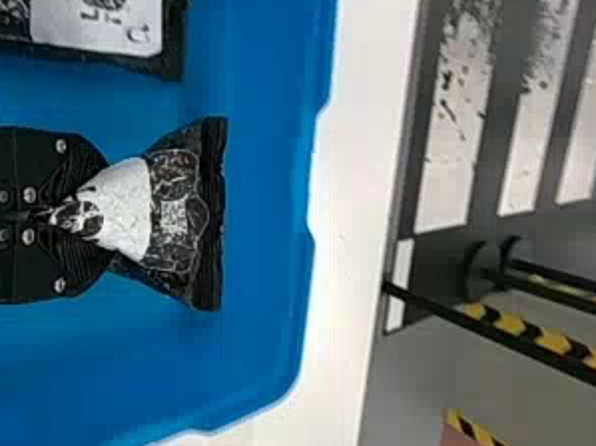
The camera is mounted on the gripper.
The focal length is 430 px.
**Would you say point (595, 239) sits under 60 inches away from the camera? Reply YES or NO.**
NO

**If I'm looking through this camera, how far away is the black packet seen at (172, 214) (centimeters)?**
It's 16.3 centimeters away.

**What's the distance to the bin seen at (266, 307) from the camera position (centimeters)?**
Looks like 30.5 centimeters.

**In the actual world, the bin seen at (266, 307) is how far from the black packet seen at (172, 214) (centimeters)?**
About 15.8 centimeters.

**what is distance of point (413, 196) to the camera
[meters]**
The depth is 1.837 meters.

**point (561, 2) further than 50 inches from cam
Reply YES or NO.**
YES

